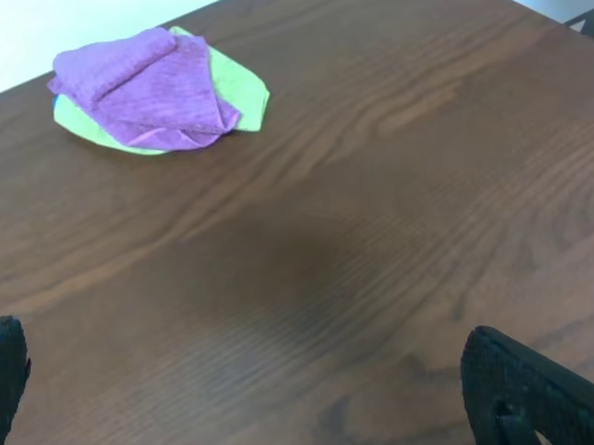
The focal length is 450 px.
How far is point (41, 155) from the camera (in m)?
0.51
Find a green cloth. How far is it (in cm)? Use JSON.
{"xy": [239, 86], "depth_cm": 48.5}
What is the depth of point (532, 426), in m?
0.07
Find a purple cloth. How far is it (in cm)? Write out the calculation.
Location: (135, 79)
Edges: (129, 39), (156, 148)
Apparent size = √((156 - 129)² + (148 - 39)²) = 112 px
Real size ≈ 12.2 cm
Distance from the camera = focal length × real size / apparent size = 450 × 12.2 / 112 = 49.0 cm
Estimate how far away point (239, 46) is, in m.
0.58
